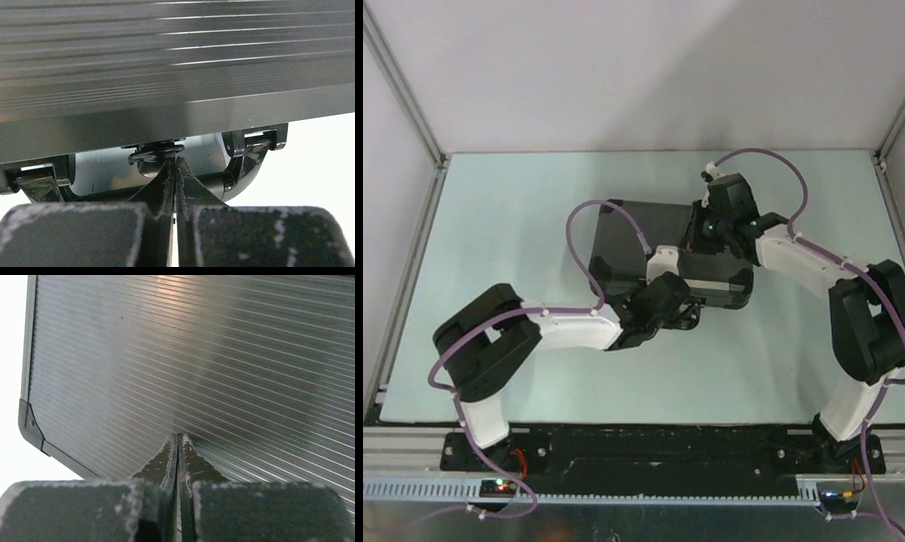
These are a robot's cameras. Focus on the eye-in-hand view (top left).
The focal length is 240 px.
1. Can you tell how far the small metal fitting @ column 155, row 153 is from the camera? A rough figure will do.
13 cm
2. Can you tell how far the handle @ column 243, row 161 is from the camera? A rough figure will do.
15 cm
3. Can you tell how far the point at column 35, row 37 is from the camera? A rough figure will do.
7 cm
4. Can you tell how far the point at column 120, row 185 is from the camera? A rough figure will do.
17 cm
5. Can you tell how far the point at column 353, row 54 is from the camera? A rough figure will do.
9 cm
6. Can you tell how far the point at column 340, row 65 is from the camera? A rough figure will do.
9 cm
